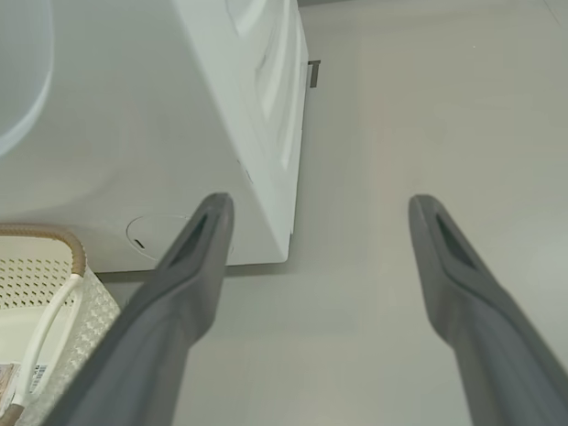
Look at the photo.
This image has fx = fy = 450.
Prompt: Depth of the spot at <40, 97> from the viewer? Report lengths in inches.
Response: About 13.6 inches.

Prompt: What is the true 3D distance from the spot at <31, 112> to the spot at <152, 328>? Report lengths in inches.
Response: Around 13.9 inches.

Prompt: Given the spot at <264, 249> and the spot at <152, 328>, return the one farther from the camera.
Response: Farther: the spot at <264, 249>

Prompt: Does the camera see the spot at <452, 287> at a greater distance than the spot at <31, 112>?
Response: No

